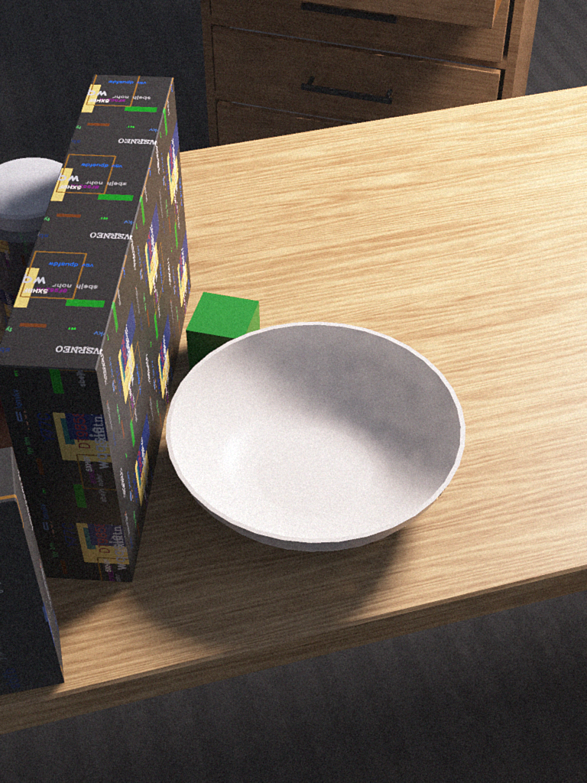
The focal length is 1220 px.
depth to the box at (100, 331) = 66 cm
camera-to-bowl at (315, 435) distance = 86 cm
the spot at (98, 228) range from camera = 72 cm
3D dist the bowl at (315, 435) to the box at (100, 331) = 24 cm
